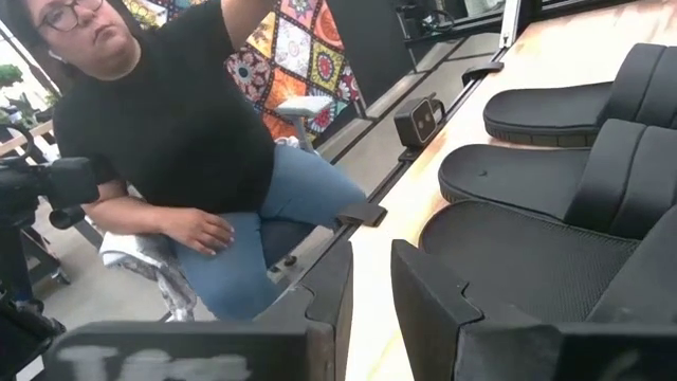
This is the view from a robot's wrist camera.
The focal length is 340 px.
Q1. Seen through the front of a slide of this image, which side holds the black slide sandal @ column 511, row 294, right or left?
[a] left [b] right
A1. [b] right

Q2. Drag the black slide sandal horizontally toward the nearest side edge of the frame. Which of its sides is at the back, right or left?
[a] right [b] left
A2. [b] left

